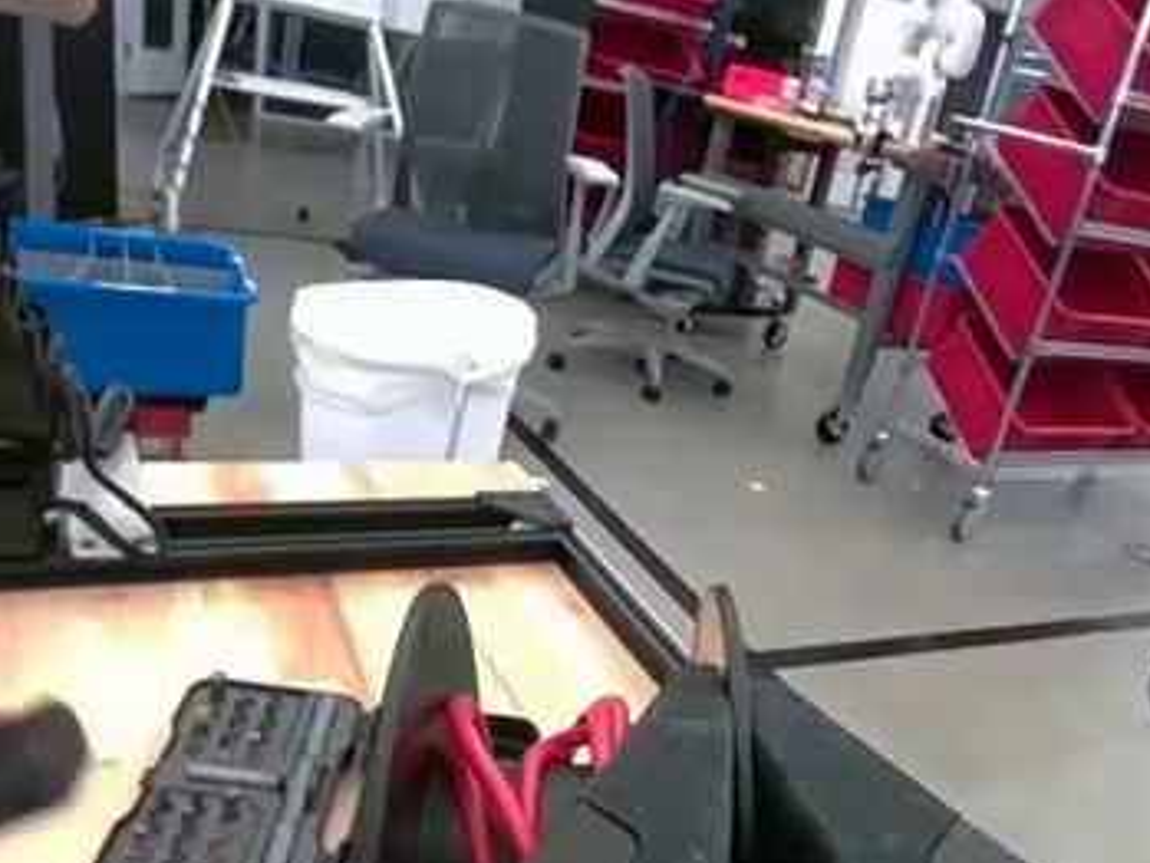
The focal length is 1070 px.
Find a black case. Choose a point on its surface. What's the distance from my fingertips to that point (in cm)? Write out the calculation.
Where the fingertips would meet: pixel (737, 717), depth: about 10.9 cm
Black case: pixel (215, 841), depth: about 46.9 cm
Forward = object depth - fingertip depth = 46.9 - 10.9 = 36.0 cm
Right of the fingertips: about -19.5 cm
Down from the fingertips: about 11.7 cm
Total distance = sqrt(forward^2 + right^2 + down^2) = sqrt(36.0^2 + (-19.5)^2 + 11.7^2) = 42.6 cm
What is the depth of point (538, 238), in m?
2.988
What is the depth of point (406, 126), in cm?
311.7
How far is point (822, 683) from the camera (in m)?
2.273
